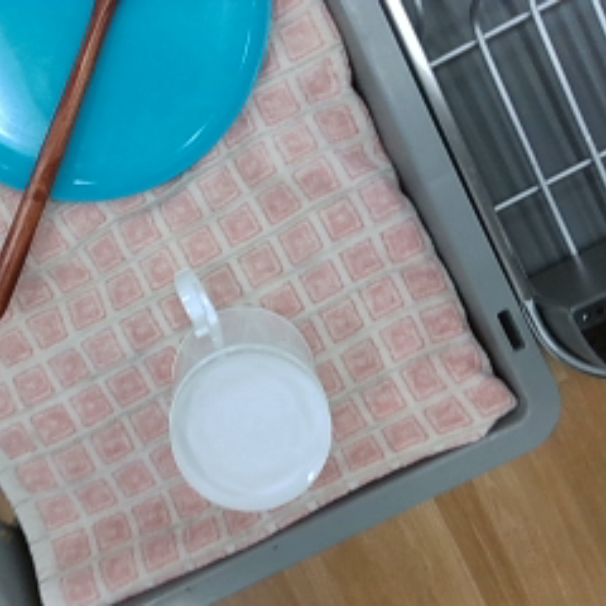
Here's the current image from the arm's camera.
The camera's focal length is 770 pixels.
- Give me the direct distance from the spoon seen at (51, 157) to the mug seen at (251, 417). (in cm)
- The distance of the spoon seen at (51, 157) from the mug seen at (251, 417) is about 15.2 cm.
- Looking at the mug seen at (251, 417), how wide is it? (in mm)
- For the mug seen at (251, 417), the width is 62 mm.
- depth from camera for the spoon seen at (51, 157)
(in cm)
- From where the picture was taken, the spoon seen at (51, 157) is about 35.6 cm away.
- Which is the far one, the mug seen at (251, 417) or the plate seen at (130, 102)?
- Between the mug seen at (251, 417) and the plate seen at (130, 102), the greater distance from the camera belongs to the plate.
